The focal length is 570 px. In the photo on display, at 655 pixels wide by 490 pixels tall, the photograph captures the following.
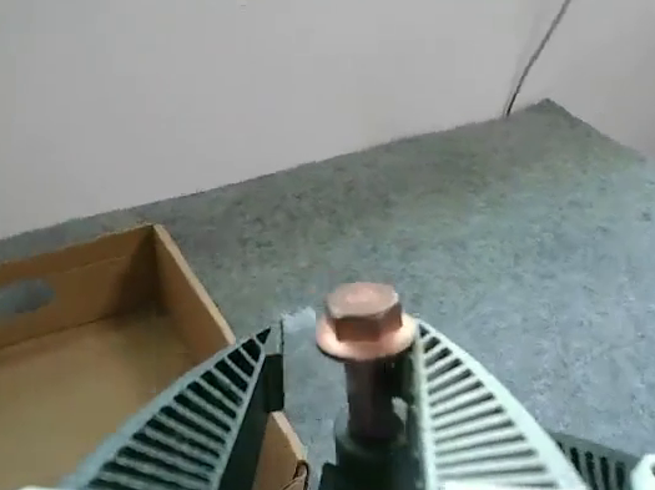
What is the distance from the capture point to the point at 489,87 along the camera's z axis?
586 millimetres

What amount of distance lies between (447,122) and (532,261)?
19.7 centimetres

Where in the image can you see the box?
(186, 284)

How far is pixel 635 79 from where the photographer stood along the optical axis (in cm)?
68.7

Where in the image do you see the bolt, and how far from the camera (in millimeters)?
(366, 328), 105 millimeters

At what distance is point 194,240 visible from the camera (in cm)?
39.8

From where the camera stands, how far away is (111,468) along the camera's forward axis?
0.08m

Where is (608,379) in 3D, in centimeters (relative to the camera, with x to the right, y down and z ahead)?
(18.0, 8.6, 37.2)

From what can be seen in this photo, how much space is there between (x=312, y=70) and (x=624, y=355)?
12.43 inches

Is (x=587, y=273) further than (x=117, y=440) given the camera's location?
Yes

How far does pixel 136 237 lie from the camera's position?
316mm

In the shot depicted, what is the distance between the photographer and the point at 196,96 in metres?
0.43

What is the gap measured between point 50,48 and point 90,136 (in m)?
0.07

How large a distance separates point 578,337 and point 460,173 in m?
0.19

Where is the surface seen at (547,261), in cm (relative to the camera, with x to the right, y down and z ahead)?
(17.2, 1.3, 45.2)

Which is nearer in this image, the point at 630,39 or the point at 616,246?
the point at 616,246

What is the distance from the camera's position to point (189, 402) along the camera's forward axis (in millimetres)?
99

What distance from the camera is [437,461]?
0.277 feet
